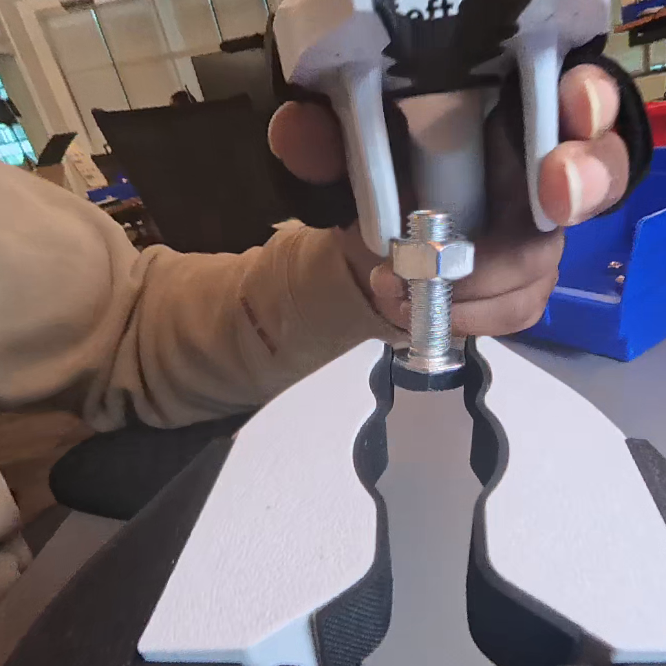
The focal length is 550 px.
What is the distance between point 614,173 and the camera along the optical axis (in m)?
0.128

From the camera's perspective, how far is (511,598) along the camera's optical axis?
6.3cm

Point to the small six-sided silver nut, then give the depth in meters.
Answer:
(431, 259), 0.112 meters

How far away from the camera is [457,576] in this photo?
0.230m

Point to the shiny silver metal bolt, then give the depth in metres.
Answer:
(430,322), 0.118 metres

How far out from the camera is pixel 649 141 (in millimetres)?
143

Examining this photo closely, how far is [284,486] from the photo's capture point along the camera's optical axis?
8.6 cm

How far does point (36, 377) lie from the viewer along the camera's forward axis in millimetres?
379

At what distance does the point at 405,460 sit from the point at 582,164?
0.237 meters

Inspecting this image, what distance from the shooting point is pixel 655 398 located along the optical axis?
1.027 feet

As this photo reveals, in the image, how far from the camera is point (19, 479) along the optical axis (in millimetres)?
2091

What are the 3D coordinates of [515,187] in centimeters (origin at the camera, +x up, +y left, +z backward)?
(4.5, -5.9, -17.2)

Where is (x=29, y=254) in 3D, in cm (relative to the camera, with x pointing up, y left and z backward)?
(4.3, 16.9, -36.6)
